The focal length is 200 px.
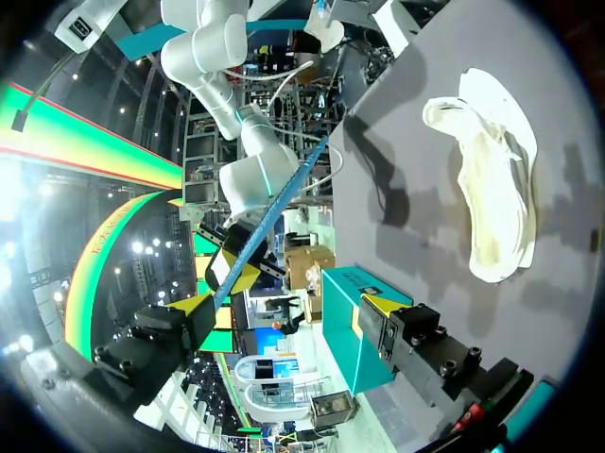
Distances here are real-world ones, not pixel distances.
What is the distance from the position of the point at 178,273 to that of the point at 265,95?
6398 mm

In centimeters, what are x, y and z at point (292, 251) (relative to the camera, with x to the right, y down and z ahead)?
(-5.6, 46.8, 362.6)

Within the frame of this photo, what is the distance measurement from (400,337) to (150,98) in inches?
264.52

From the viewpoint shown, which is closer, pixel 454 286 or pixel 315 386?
pixel 454 286

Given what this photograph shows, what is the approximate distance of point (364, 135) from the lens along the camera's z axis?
0.600m

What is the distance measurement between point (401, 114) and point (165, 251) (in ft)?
22.759

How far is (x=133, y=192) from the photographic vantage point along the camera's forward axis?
13.701 feet

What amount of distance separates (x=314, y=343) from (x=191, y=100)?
631.9 cm

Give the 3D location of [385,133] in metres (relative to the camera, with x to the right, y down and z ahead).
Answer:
(0.250, -0.258, 0.476)

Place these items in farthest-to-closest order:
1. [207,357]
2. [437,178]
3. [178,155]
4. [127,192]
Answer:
[207,357], [178,155], [127,192], [437,178]

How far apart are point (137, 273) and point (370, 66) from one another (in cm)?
642.7

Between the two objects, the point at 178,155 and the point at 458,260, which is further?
the point at 178,155

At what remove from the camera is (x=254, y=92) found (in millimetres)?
2297

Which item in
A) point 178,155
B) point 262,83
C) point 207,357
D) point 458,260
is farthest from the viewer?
point 207,357

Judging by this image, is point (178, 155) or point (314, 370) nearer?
point (314, 370)

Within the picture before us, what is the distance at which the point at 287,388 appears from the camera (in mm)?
4467

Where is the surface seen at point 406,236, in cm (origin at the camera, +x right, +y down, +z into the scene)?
(27.3, 2.6, 43.7)

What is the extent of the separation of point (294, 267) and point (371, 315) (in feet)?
10.657

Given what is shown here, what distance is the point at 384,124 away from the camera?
47.0 centimetres

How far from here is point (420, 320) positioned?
6.0 cm

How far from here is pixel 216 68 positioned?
296 millimetres

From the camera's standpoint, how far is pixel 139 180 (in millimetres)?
3612

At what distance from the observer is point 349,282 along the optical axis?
58.0 cm
